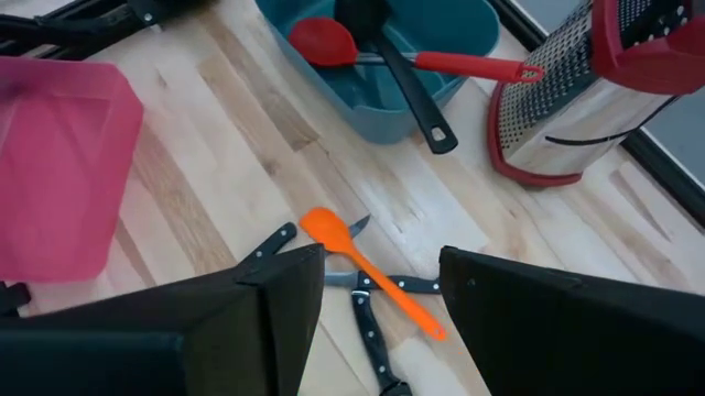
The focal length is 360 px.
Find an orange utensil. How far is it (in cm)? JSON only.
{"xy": [328, 229], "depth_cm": 42.8}
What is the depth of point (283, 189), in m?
0.448
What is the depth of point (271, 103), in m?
0.482
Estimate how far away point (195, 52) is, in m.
0.504
